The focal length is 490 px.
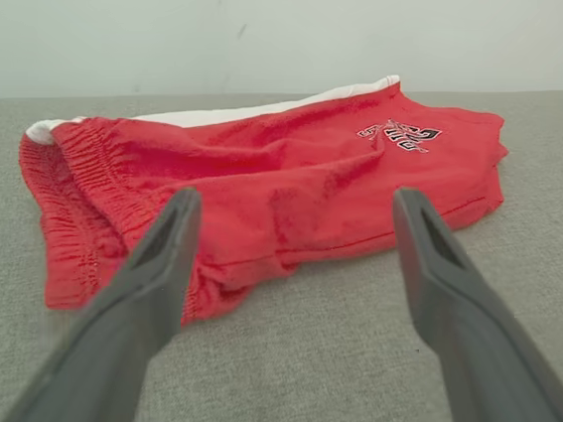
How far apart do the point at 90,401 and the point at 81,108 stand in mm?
342

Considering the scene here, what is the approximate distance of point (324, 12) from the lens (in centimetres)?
56.2

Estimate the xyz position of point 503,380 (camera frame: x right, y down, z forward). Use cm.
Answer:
(2.9, 2.2, 6.5)

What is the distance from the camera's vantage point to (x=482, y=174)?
0.960ft

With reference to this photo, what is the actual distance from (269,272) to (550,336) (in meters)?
0.14

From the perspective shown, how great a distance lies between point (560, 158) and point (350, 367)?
0.28m

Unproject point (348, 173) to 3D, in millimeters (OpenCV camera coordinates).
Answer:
(36, -21, 260)

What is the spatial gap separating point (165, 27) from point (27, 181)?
0.36 metres

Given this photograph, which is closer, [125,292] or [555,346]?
[125,292]

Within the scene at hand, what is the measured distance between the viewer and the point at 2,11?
46.6 centimetres

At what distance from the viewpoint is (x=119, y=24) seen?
0.51 meters

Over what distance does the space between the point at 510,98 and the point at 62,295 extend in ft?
1.52

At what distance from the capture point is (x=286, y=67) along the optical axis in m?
0.59

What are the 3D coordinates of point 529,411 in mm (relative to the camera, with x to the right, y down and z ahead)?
(31, 25, 61)

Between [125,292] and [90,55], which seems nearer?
[125,292]

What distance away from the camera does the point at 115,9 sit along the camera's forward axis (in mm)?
495

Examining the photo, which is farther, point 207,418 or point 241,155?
point 241,155

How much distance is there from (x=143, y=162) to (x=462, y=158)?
197mm

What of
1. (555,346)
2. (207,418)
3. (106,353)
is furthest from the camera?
(555,346)

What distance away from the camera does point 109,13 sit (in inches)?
19.51

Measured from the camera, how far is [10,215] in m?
0.25

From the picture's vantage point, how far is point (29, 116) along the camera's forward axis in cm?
34.3

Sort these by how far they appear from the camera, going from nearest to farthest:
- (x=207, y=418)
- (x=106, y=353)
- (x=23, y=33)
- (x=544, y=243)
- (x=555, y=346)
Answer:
(x=106, y=353) < (x=207, y=418) < (x=555, y=346) < (x=544, y=243) < (x=23, y=33)
